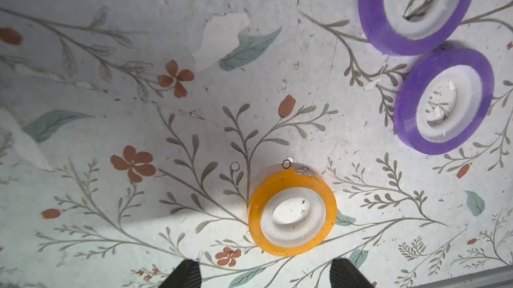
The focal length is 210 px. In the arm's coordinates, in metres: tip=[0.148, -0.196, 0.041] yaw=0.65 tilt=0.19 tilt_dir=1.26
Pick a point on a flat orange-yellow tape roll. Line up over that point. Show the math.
Flat orange-yellow tape roll: at (254, 219)
Where the gripper would land: (261, 218)
Error right in the image ≈ -0.004 m
Error up in the image ≈ 0.001 m
Image right, in the arm's axes = (cos(yaw), sin(yaw)) = (cos(0.65), sin(0.65)) = (0.796, 0.605)
Image up, in the arm's axes = (-sin(yaw), cos(yaw)) = (-0.605, 0.796)
Move = error right × image right + error up × image up = -0.004 × (0.796, 0.605) + 0.001 × (-0.605, 0.796) = (-0.004, -0.002) m
Goal = tip + move = (0.148, -0.196) + (-0.004, -0.002) = (0.144, -0.198) m
Distance to move = √((-0.004)² + (-0.002)²) = 0.004 m
Already lined up (within 0.02 m)? 0.004 < 0.02, so yes
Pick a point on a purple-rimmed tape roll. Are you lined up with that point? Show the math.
Purple-rimmed tape roll: at (371, 14)
Where the gripper would land: (261, 218)
Error right in the image ≈ 0.055 m
Error up in the image ≈ 0.104 m
Image right, in the arm's axes = (cos(yaw), sin(yaw)) = (cos(0.65), sin(0.65)) = (0.796, 0.605)
Image up, in the arm's axes = (-sin(yaw), cos(yaw)) = (-0.605, 0.796)
Move = error right × image right + error up × image up = 0.055 × (0.796, 0.605) + 0.104 × (-0.605, 0.796) = (-0.019, 0.116) m
Goal = tip + move = (0.148, -0.196) + (-0.019, 0.116) = (0.129, -0.080) m
Distance to move = √((-0.019)² + 0.116²) = 0.118 m
Lined up (within 0.02 m)? 0.118 ≥ 0.02, so no
